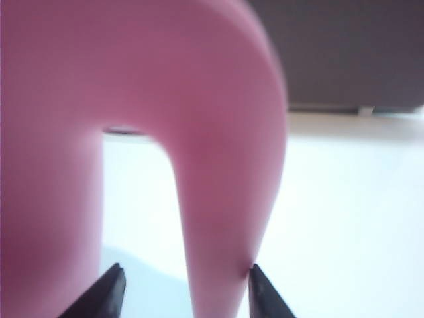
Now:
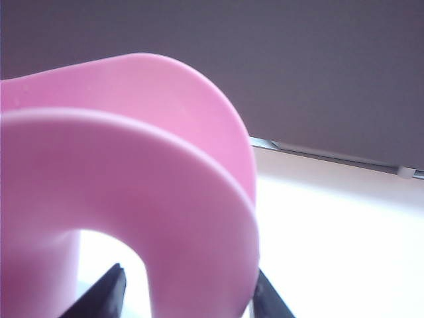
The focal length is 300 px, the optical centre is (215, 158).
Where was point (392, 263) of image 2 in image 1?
[361, 184]
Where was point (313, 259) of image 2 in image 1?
[292, 190]
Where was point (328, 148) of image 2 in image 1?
[294, 98]
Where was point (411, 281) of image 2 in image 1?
[379, 196]
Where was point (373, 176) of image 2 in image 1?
[337, 119]
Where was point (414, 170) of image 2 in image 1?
[371, 110]
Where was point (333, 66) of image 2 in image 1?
[289, 16]
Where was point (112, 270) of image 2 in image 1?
on the gripper
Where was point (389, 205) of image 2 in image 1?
[353, 140]
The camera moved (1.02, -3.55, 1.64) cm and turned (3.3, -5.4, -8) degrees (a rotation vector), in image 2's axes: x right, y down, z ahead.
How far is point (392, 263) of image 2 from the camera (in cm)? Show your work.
Match in image 1: (361, 184)
Lens distortion: small
With the camera's turn undone = (361, 184) rotated by (-3.3, 5.4, 8) degrees = (392, 227)
Disparity in y = 227 - 263 = -36 px
Pixels from centre = 227 - 158 = 69 px
Depth = (focal length × move down - pixels from centre × move ahead) / disparity = (300 × (-3.55) - 69 × 1.64) / (-36) = (-1065 - 113.16) / (-36) = -1178.16 / (-36) = 32.7 cm
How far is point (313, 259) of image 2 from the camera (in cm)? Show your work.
Match in image 1: (292, 190)
Lens distortion: small
With the camera's turn undone = (292, 190) rotated by (-3.3, 5.4, 8) degrees = (317, 222)
Disparity in y = 222 - 259 = -37 px
Pixels from centre = 222 - 158 = 64 px
Depth = (focal length × move down - pixels from centre × move ahead) / disparity = (300 × (-3.55) - 64 × 1.64) / (-37) = (-1065 - 104.96) / (-37) = -1169.96 / (-37) = 31.6 cm
